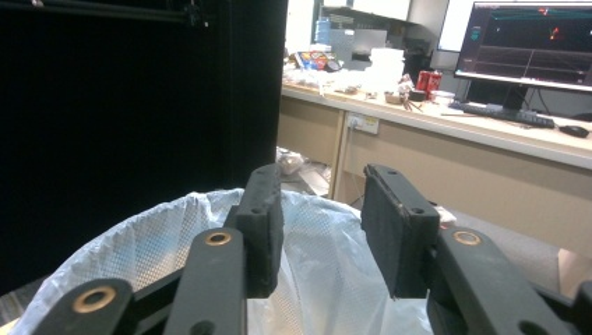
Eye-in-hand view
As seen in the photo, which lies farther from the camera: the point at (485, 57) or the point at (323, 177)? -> point at (323, 177)
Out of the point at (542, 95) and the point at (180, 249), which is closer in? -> point at (180, 249)
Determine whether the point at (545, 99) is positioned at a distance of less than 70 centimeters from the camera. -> No.
